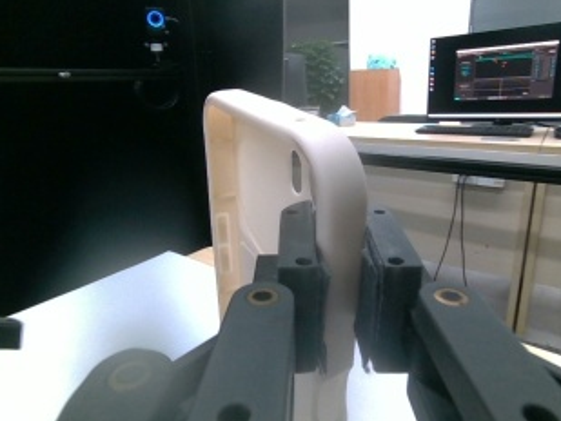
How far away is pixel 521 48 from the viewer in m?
1.47

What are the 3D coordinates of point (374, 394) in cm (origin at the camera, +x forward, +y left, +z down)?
(37.4, -9.1, 17.7)

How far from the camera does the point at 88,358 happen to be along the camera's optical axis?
46.2 centimetres

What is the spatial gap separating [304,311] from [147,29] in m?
1.68

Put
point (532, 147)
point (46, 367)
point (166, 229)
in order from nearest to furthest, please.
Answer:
point (46, 367) < point (532, 147) < point (166, 229)

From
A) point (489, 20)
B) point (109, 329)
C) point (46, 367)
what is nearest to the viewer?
point (46, 367)

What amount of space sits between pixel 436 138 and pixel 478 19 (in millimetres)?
3121

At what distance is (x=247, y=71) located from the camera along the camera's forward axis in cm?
149.1

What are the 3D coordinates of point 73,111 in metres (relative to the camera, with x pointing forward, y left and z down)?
(1.367, 0.703, -0.337)

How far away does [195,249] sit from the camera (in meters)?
1.85

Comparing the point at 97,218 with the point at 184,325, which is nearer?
the point at 184,325

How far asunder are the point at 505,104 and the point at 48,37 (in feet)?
5.52

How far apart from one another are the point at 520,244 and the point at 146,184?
4.704ft

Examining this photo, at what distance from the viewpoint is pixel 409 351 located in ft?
0.26

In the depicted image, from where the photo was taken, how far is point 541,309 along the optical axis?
1.47 meters

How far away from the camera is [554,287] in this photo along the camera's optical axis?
4.431 ft

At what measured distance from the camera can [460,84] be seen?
1654 millimetres

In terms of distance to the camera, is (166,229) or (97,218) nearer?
(97,218)

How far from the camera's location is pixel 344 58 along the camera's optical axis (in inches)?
184.27

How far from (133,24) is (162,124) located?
1.234ft

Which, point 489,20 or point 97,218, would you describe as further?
point 489,20

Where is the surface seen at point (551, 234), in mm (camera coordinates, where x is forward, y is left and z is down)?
(1292, -918, 83)

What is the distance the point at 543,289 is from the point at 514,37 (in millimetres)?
962
